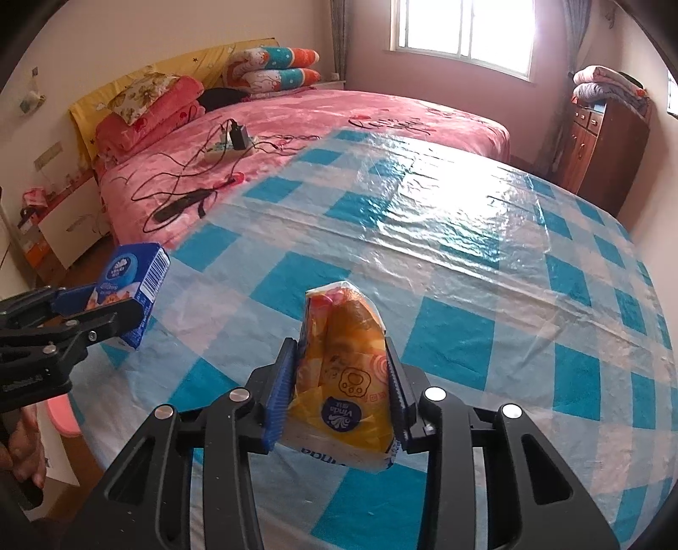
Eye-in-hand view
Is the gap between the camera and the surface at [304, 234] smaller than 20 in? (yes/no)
yes

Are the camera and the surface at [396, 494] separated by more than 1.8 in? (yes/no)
yes

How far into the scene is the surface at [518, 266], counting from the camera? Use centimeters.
19.7 cm

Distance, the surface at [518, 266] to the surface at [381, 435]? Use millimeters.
197 mm

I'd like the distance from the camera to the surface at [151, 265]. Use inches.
5.3 in

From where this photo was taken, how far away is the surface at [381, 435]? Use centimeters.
8.3 cm

